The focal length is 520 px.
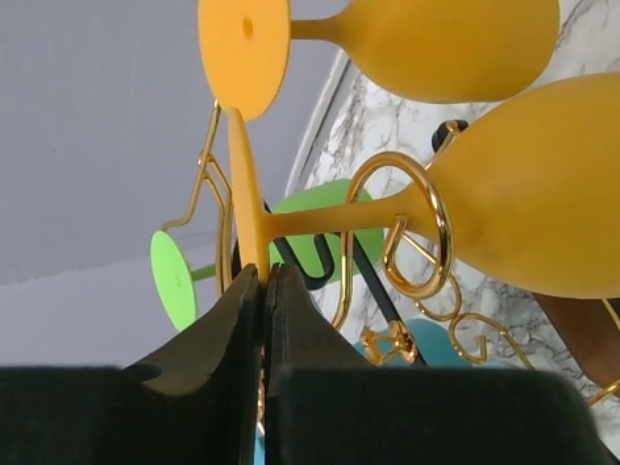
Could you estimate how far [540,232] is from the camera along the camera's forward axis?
0.151m

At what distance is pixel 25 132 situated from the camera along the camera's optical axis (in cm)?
50.6

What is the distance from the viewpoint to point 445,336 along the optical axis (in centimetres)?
37.3

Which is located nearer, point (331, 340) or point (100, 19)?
point (331, 340)

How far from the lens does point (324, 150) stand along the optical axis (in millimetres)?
662

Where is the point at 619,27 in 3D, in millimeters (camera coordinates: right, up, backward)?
(209, 139, -345)

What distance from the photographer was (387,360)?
0.271 metres

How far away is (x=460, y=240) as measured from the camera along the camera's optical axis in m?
0.160

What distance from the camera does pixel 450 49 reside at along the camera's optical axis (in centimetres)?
23.9

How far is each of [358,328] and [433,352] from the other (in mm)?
300

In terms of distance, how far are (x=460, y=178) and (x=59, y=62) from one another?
1.442 feet

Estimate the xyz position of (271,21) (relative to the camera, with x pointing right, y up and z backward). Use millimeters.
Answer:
(-14, 79, -190)

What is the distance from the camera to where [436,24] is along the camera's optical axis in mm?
232

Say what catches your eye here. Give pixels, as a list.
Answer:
- orange wine glass (586, 183)
- wine glass rack (415, 235)

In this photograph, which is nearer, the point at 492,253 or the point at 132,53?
the point at 492,253

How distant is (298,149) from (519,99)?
0.557m

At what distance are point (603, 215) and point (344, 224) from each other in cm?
7.4

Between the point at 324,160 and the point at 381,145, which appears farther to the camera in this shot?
the point at 324,160
